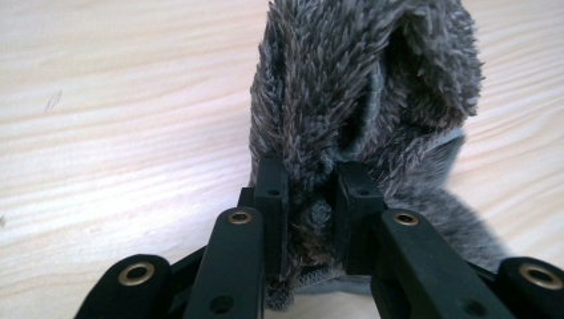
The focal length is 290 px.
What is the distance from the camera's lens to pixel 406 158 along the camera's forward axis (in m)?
0.102

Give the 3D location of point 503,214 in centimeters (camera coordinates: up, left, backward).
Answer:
(-3.2, -12.9, -16.7)

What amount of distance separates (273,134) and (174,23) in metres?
0.192

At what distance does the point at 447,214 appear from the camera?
161 mm

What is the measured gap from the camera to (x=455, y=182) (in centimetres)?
17.6

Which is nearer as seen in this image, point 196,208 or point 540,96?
point 196,208

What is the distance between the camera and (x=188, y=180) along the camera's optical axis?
0.162 metres

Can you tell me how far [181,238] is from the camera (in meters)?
0.144

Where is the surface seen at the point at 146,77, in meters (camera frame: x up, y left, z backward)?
(0.058, 0.095, -0.203)

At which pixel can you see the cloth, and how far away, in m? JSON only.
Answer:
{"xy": [362, 87], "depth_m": 0.084}

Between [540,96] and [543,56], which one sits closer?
[540,96]

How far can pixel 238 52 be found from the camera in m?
0.226

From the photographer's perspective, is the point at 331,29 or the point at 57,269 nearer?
the point at 331,29

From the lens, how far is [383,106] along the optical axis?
9.6cm

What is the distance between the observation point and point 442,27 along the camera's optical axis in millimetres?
79

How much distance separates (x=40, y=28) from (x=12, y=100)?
7.7 cm

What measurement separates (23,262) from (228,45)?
18.5cm

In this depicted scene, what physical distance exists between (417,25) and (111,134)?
0.562ft
